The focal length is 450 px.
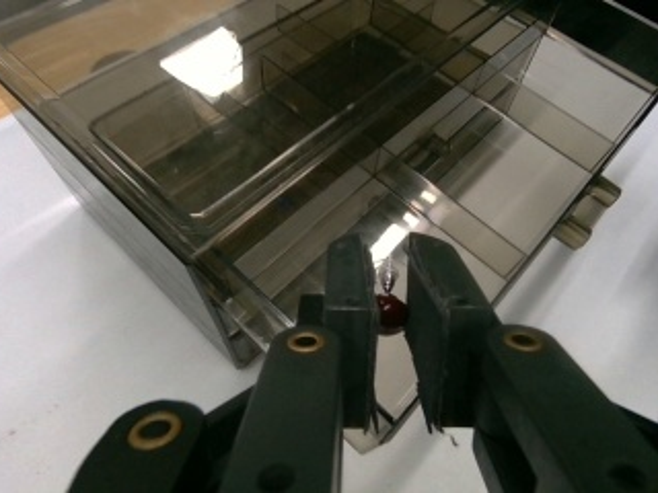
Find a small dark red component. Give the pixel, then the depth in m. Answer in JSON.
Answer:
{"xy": [389, 311], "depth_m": 0.096}

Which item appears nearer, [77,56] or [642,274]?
[77,56]

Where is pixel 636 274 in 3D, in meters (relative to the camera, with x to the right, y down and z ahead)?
(0.172, 0.016, 0.244)

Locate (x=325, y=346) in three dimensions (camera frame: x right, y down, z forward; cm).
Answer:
(0.0, 1.6, 7.2)

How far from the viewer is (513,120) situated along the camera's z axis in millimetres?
303

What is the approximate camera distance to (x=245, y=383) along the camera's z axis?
0.20 m

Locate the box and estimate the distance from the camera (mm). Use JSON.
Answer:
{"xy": [315, 124], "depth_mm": 149}

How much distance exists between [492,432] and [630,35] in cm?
23.7

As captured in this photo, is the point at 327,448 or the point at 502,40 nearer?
the point at 327,448

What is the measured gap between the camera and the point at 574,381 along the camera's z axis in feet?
0.20

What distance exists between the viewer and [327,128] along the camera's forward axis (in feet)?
0.48

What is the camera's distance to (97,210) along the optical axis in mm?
197

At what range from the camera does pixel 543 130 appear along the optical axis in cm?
29.3

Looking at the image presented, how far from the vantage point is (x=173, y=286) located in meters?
0.17

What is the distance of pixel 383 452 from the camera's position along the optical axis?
0.19 meters

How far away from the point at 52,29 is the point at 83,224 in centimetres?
10.5

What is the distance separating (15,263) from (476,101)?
250mm

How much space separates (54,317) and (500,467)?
215mm

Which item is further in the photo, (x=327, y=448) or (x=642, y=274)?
(x=642, y=274)
